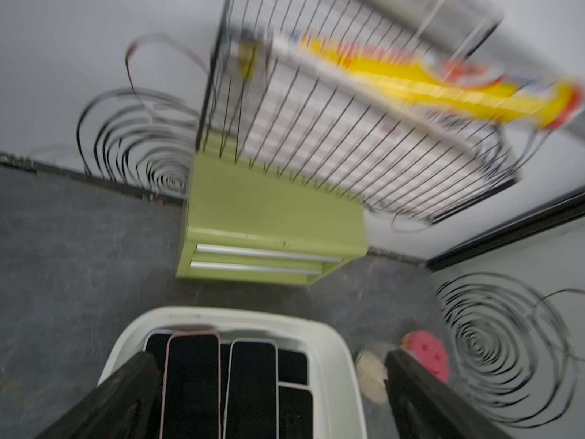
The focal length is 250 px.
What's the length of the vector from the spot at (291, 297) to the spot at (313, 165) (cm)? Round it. About 27 cm, straight-line.
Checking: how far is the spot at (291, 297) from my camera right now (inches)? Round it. The camera is 19 in from the spot at (291, 297).
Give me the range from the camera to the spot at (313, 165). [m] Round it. Around 0.34 m.
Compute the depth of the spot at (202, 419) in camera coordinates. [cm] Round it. Maybe 31 cm.
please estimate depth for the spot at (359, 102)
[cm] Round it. It's 25 cm away.
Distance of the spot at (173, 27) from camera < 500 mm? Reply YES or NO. YES.
